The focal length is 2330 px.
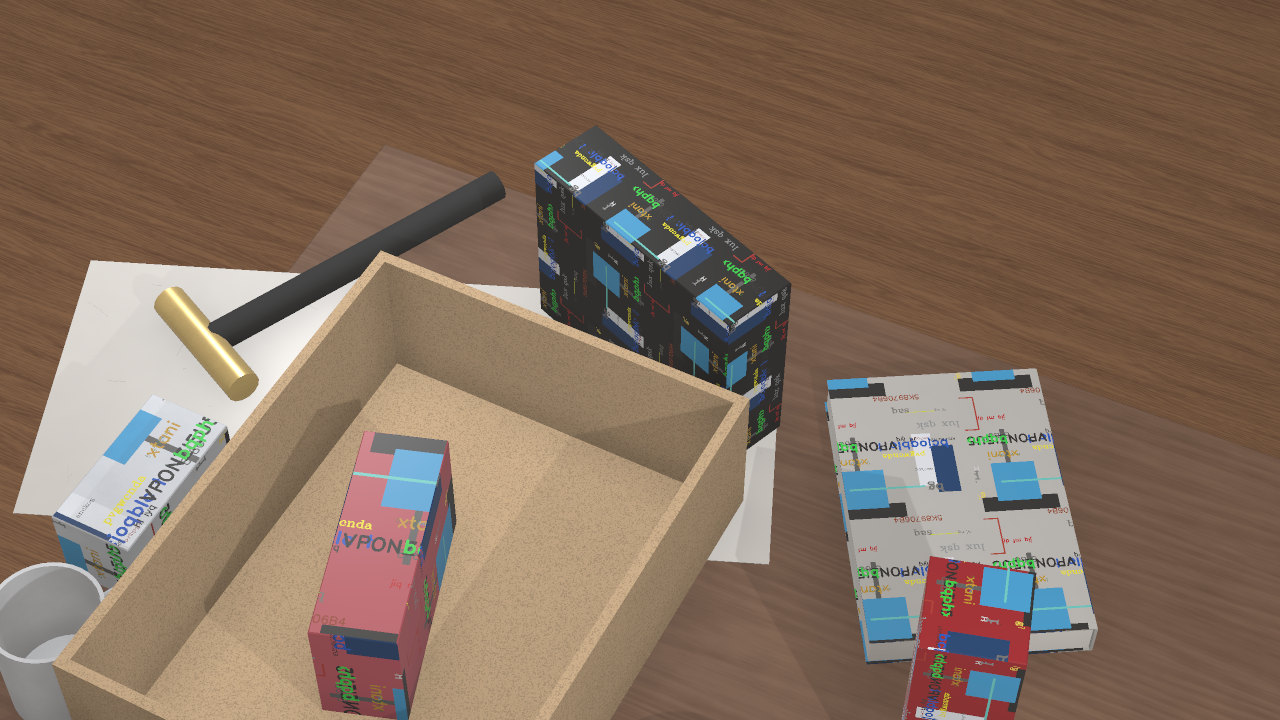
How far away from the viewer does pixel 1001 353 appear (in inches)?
103.72

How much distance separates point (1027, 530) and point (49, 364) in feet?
4.408

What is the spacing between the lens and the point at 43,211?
276.8 centimetres

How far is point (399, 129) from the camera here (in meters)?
2.857

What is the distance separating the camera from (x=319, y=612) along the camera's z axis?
1.532 m

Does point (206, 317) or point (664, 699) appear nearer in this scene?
point (664, 699)

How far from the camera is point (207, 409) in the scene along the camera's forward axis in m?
1.768

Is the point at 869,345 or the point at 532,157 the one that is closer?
the point at 869,345

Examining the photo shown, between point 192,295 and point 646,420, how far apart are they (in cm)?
40.1

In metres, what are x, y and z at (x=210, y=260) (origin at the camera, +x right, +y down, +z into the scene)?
(-0.501, -0.116, 2.720)

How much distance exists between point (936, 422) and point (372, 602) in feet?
1.489

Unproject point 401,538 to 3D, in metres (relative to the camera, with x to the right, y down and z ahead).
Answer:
(-0.160, 0.120, 1.570)

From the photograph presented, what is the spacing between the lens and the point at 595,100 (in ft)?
9.484

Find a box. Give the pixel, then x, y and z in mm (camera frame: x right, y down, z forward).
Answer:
[658, 275], at (13, -60, 1649)

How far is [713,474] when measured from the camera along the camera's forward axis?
1.608 meters

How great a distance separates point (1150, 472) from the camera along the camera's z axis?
5.689ft

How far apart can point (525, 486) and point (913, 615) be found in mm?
304

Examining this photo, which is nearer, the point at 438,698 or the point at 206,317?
the point at 438,698
